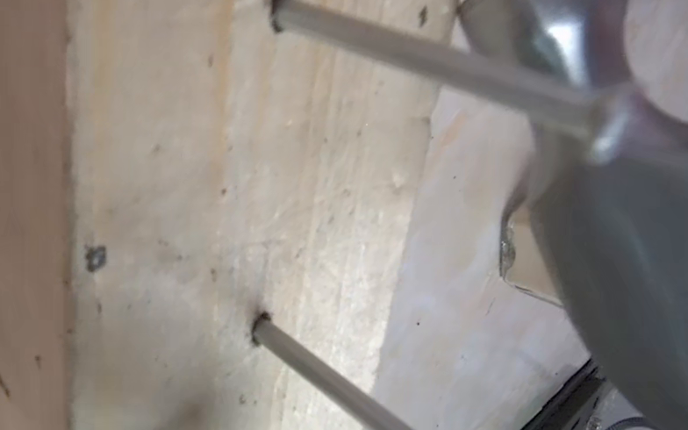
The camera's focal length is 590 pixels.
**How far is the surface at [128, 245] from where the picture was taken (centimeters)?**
7.2 cm

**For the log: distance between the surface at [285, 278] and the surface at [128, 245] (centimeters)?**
3.5 cm

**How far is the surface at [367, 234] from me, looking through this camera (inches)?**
4.6 in

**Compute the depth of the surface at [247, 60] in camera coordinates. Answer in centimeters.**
8.0 cm

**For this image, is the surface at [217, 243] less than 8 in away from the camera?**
yes

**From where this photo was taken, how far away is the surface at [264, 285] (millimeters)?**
97 mm

